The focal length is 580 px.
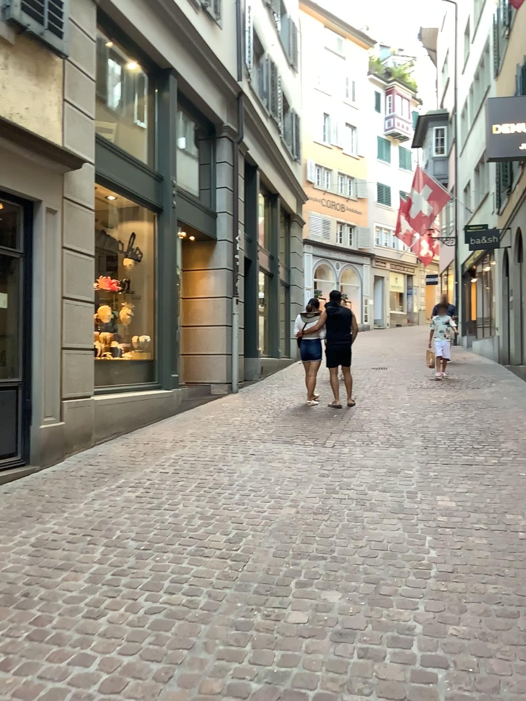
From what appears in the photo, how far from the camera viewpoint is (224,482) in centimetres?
454

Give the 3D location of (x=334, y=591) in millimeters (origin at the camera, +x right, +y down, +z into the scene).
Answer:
(340, 1169, 2742)

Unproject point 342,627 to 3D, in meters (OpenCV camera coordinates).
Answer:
(0.34, 1.18, 2.43)

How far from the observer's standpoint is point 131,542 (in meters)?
3.38

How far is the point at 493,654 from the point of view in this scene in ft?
7.32

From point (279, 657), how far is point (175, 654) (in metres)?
0.41

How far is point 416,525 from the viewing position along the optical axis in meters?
3.54

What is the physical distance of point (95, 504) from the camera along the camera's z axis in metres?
4.04

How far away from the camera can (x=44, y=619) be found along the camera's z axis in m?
2.55

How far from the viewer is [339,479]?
456cm

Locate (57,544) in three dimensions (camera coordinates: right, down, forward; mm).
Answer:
(-1175, 1162, 3355)

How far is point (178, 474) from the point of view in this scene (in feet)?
15.6

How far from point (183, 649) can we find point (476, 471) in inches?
122

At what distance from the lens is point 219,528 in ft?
11.8
